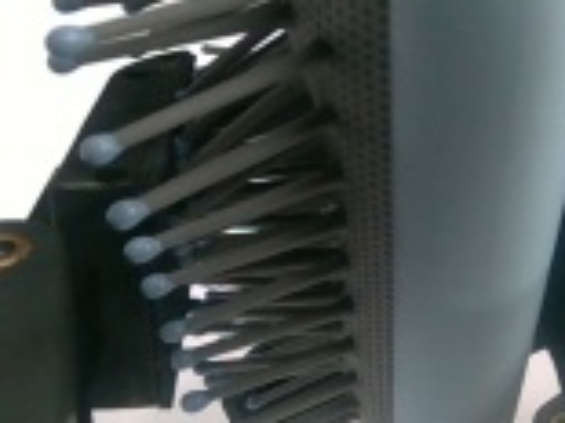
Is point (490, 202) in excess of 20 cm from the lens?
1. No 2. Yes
1. No
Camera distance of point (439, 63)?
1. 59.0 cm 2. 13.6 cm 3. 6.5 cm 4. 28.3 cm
3. 6.5 cm
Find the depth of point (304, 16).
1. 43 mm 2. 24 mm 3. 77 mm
3. 77 mm
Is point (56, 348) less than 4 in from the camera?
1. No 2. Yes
2. Yes
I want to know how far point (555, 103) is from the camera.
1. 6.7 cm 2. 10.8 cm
1. 6.7 cm
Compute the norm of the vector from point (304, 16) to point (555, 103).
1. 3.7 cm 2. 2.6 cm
2. 2.6 cm
